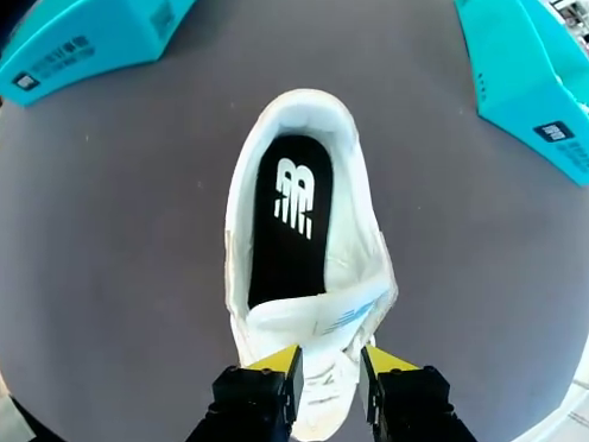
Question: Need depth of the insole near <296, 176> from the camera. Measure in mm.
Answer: 179 mm

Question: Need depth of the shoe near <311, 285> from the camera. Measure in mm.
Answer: 195 mm

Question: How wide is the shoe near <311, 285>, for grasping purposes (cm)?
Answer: 9.3 cm

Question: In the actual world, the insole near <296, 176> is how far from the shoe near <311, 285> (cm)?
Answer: 8.5 cm

